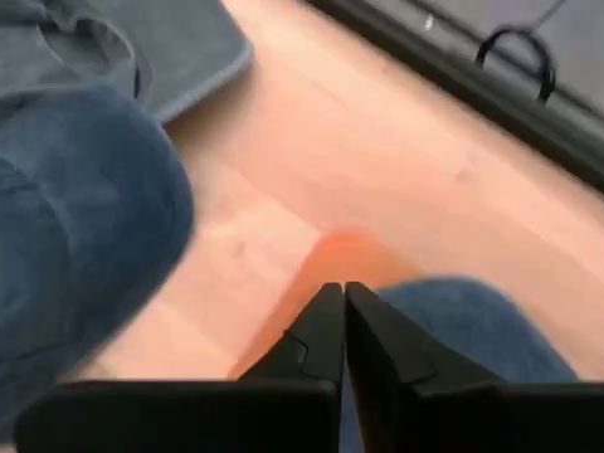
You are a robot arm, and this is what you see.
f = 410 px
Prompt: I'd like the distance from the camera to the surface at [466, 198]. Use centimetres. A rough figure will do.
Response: 29 centimetres

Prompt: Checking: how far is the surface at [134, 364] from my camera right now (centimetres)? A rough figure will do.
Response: 23 centimetres

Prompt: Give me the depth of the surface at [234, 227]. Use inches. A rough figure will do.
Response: 10 inches

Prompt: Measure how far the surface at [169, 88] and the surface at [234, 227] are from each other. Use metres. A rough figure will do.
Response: 0.10 metres

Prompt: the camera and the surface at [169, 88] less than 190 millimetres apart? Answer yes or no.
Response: No

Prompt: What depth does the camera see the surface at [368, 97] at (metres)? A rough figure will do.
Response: 0.31 metres

